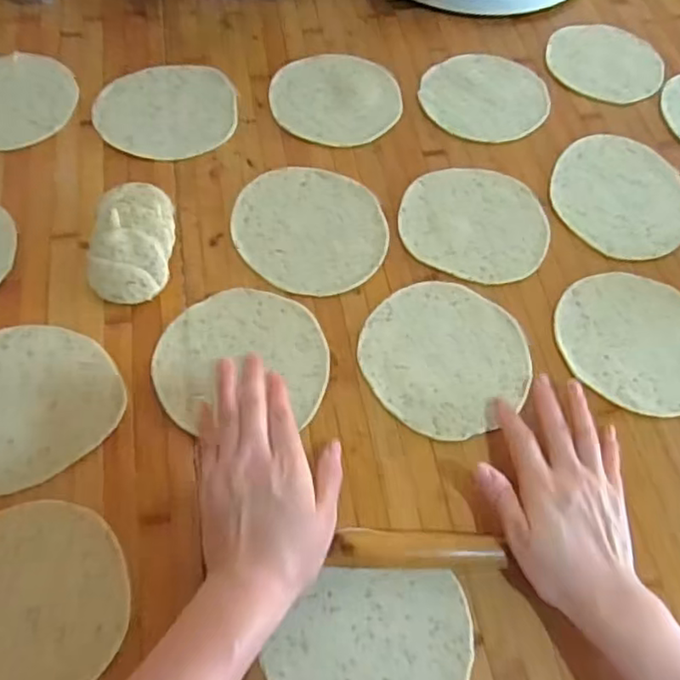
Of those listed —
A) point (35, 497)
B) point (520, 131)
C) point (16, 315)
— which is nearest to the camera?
point (35, 497)

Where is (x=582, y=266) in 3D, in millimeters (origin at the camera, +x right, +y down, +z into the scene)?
(217, -66, 557)

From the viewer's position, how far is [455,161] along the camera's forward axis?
612mm

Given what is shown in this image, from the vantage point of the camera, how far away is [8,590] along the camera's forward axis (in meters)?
0.433

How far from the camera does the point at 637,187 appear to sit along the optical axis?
602 millimetres

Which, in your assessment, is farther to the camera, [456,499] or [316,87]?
[316,87]

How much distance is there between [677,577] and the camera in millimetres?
445

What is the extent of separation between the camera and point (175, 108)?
64.4 cm

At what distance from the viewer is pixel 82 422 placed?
486mm

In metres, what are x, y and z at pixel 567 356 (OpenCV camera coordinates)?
(0.187, 0.013, 0.515)

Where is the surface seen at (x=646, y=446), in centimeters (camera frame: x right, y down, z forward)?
(23.5, 8.1, 48.0)

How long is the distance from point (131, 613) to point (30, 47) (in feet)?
1.906

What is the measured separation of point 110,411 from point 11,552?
112mm

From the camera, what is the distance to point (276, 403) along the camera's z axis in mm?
449

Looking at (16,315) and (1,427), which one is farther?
(16,315)

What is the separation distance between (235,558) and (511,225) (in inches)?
14.56

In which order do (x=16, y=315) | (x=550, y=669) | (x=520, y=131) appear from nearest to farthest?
(x=550, y=669), (x=16, y=315), (x=520, y=131)

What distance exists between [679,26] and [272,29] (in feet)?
1.581

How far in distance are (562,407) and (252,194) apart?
33.2 centimetres

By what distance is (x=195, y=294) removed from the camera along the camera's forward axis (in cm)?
54.1

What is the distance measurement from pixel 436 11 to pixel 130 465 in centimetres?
58.9

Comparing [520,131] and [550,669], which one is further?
[520,131]

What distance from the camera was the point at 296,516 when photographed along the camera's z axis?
0.403 m
